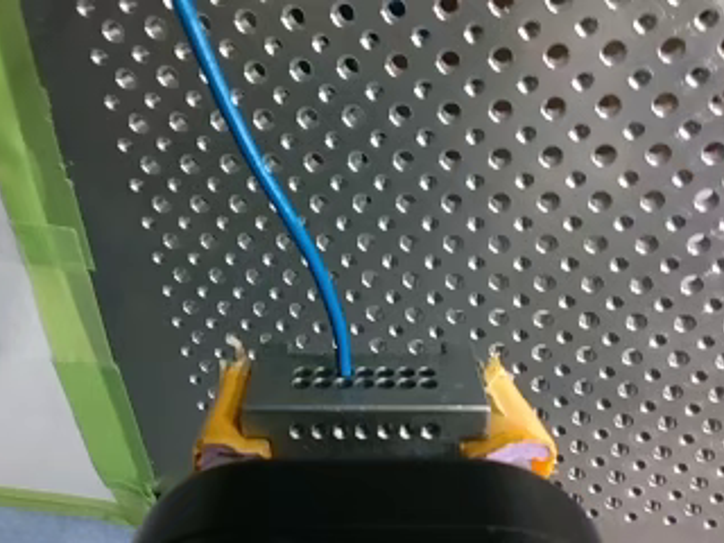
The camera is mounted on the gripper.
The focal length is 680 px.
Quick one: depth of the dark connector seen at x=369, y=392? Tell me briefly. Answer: 114 mm or so.
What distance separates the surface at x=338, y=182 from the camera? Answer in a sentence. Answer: The camera is 309 mm from the surface at x=338, y=182.
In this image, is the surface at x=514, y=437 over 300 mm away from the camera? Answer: No.
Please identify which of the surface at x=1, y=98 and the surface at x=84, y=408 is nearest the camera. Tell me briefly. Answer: the surface at x=1, y=98
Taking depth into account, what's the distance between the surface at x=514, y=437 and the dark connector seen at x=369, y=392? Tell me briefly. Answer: Approximately 25 mm.
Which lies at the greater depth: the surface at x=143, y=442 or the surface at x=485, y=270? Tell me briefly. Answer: the surface at x=143, y=442
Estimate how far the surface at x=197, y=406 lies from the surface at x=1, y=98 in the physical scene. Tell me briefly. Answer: Looks like 193 mm.
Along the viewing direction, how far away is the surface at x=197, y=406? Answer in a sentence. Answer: It's about 400 mm away.
